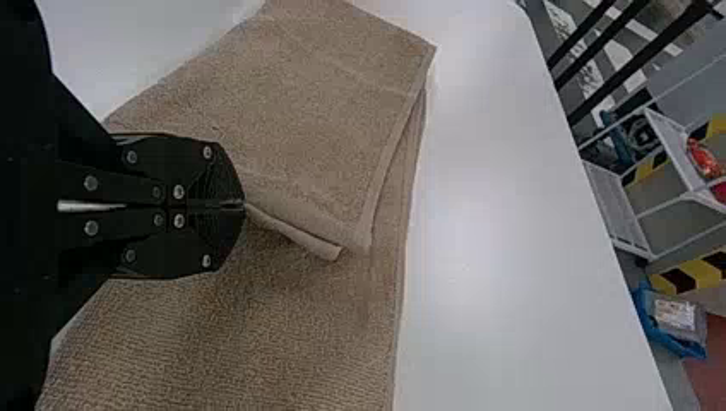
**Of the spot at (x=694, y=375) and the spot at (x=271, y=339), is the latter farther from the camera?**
no

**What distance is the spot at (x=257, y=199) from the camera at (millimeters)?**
224 mm

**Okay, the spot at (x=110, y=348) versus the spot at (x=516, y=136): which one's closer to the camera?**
the spot at (x=110, y=348)

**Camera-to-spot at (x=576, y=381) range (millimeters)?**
279 mm

